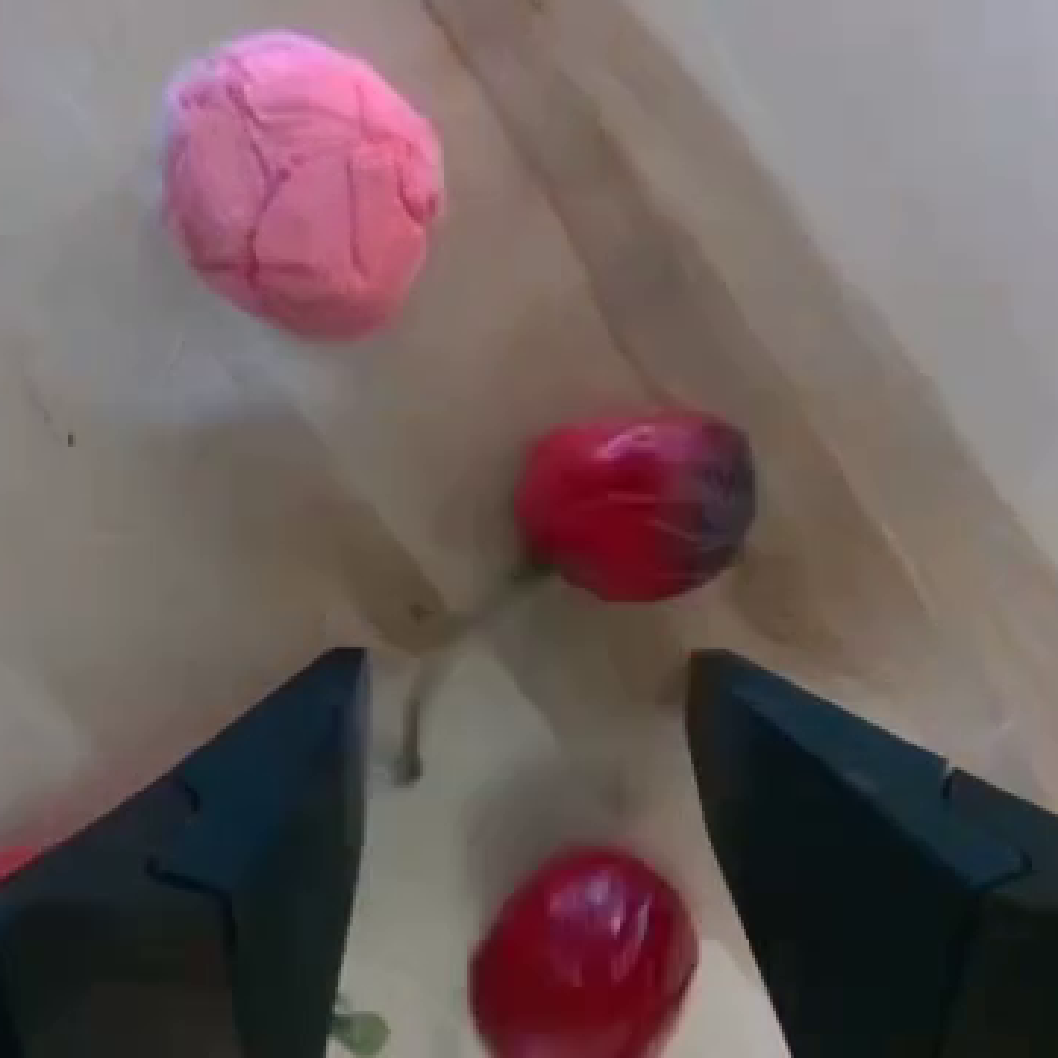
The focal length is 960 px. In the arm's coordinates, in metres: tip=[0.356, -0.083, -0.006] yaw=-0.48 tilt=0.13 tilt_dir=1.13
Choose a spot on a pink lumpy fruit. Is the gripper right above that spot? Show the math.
Pink lumpy fruit: at (307, 218)
Where the gripper would land: (553, 678)
Offset right in the image ≈ -0.024 m
Offset up in the image ≈ 0.050 m
Image right, in the arm's axes = (cos(yaw), sin(yaw)) = (cos(-0.48), sin(-0.48)) = (0.887, -0.462)
Image up, in the arm's axes = (-sin(yaw), cos(yaw)) = (0.462, 0.887)
Move = offset right × image right + offset up × image up = -0.024 × (0.887, -0.462) + 0.050 × (0.462, 0.887) = (0.002, 0.055) m
Goal = tip + move = (0.356, -0.083) + (0.002, 0.055) = (0.358, -0.028) m
Length of the move = √(0.002² + 0.055²) = 0.055 m
Lined up (within 0.02 m)? 0.055 ≥ 0.02, so no
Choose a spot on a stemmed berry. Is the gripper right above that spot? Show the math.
Stemmed berry: at (636, 501)
Where the gripper would land: (553, 678)
Offset right in the image ≈ 0.006 m
Offset up in the image ≈ 0.025 m
Image right, in the arm's axes = (cos(yaw), sin(yaw)) = (cos(-0.48), sin(-0.48)) = (0.887, -0.462)
Image up, in the arm's axes = (-sin(yaw), cos(yaw)) = (0.462, 0.887)
Move = offset right × image right + offset up × image up = 0.006 × (0.887, -0.462) + 0.025 × (0.462, 0.887) = (0.017, 0.019) m
Goal = tip + move = (0.356, -0.083) + (0.017, 0.019) = (0.373, -0.064) m
Length of the move = √(0.017² + 0.019²) = 0.025 m
Lined up (within 0.02 m)? 0.025 ≥ 0.02, so no
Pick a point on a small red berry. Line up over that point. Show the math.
Small red berry: at (586, 956)
Where the gripper would land: (553, 678)
Offset right in the image ≈ 0.003 m
Offset up in the image ≈ -0.027 m
Image right, in the arm's axes = (cos(yaw), sin(yaw)) = (cos(-0.48), sin(-0.48)) = (0.887, -0.462)
Image up, in the arm's axes = (-sin(yaw), cos(yaw)) = (0.462, 0.887)
Move = offset right × image right + offset up × image up = 0.003 × (0.887, -0.462) + (-0.027) × (0.462, 0.887) = (-0.010, -0.025) m
Goal = tip + move = (0.356, -0.083) + (-0.010, -0.025) = (0.346, -0.108) m
Length of the move = √((-0.010)² + (-0.025)²) = 0.027 m
Lined up before moving (within 0.02 m)? 0.027 ≥ 0.02, so no
